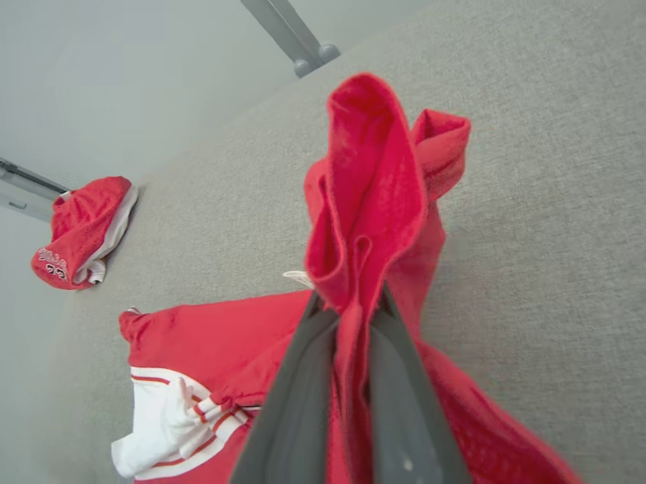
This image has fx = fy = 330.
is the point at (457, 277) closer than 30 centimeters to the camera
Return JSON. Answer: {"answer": true}
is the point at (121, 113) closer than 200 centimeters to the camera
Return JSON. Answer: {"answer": true}
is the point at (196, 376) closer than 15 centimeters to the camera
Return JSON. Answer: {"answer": false}
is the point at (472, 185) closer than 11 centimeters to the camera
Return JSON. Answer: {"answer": false}
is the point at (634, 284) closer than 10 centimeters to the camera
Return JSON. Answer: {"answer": false}
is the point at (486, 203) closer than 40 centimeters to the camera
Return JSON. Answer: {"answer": true}
